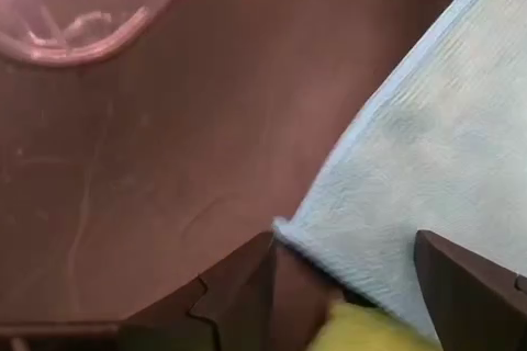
**Question:** What side-to-side motion aligns the claw with the cloth located at (495, 153) in cm? Count right as positive.
**Answer:** +6

**Question:** How far does the hand need to go straight ahead to be even with the cloth located at (495, 153) in cm?
**Answer:** 4

